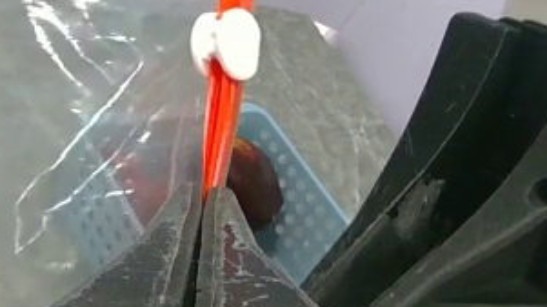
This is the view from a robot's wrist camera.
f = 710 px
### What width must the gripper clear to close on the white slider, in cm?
1.5 cm

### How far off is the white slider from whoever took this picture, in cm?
15.3 cm

